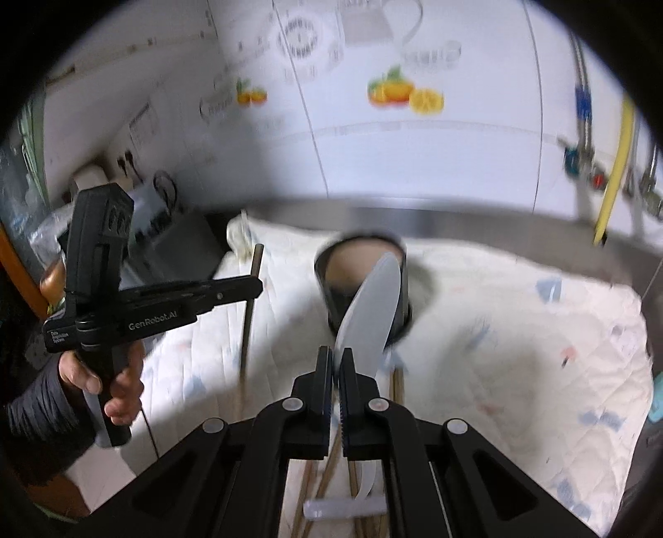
> Which has the lower depth value, the surface at column 449, row 352 or the surface at column 315, row 233?
the surface at column 449, row 352
> Seen from the camera, which is farther off, the surface at column 223, row 230 or the surface at column 526, row 342?
the surface at column 223, row 230
> In this picture, how far from the camera is the surface at column 293, row 125?
roughly 338 millimetres
> Is the surface at column 460, row 270 further back in the scene than the surface at column 152, row 276?
nope
